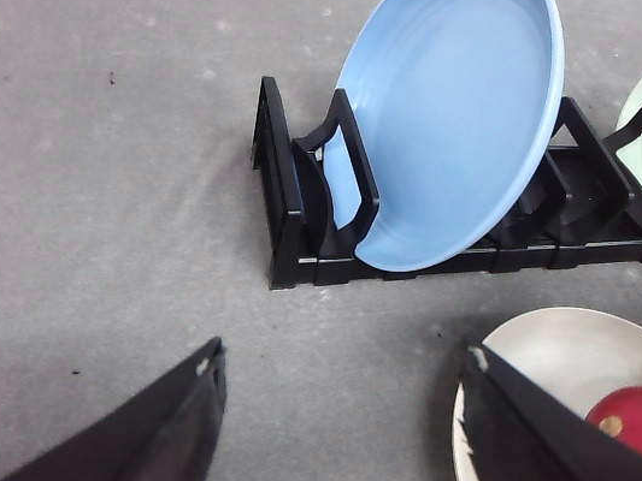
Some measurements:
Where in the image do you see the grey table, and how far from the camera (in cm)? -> (89, 211), 36.6 cm
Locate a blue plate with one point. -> (449, 102)
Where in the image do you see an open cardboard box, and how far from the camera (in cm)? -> not in view
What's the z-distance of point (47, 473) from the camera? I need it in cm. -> 7.7 cm
